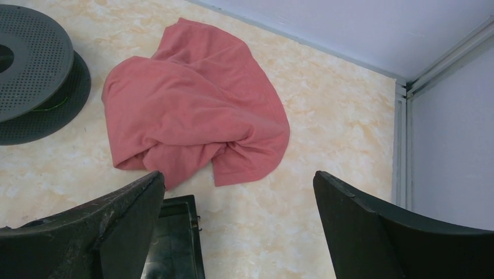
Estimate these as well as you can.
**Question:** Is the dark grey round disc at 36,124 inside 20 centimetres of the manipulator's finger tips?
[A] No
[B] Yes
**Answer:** A

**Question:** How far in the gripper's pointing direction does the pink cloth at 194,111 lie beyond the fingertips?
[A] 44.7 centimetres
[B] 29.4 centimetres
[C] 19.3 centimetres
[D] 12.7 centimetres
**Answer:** C

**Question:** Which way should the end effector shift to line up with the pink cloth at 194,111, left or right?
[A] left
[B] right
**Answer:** A

